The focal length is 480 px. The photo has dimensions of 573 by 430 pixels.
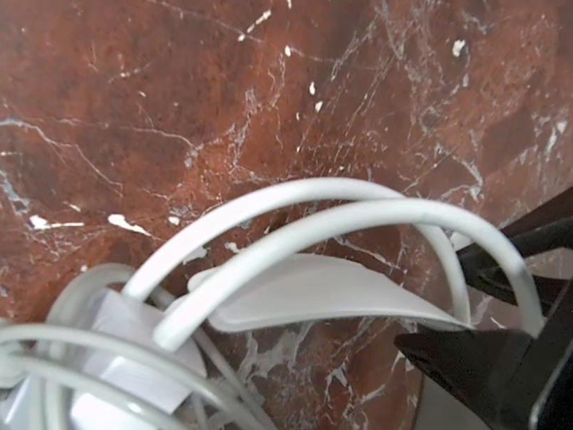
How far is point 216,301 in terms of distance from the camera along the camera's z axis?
0.099 m

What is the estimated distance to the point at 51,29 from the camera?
136 mm

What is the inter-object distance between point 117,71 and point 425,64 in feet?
0.371

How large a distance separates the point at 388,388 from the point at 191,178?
0.428 feet

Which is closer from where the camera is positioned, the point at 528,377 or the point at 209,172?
the point at 528,377

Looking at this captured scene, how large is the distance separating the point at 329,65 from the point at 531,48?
0.098 meters

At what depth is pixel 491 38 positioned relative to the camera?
19.9 cm

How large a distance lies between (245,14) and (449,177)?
10.6 centimetres

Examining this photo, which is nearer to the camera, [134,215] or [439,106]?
[134,215]

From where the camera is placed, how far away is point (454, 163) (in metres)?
0.205

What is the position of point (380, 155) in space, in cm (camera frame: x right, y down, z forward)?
(3.6, -2.1, 18.9)

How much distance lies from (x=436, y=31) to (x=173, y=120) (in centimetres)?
10.6

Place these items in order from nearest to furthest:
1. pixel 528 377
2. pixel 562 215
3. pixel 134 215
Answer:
1. pixel 528 377
2. pixel 562 215
3. pixel 134 215

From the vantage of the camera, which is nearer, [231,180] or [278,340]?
[231,180]

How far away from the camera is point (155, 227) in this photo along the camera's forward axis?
0.519 ft

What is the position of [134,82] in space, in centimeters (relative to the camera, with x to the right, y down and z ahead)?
(-4.6, -3.7, 14.7)

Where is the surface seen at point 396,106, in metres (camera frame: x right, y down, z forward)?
(0.042, -0.038, 0.187)

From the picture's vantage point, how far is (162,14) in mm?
147

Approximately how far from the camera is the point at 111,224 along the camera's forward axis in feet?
0.499

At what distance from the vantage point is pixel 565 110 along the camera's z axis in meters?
0.225

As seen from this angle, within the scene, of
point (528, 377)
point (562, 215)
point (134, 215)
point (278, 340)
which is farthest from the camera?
point (278, 340)

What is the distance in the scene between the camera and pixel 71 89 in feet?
0.462

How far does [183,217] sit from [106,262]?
2.8 centimetres
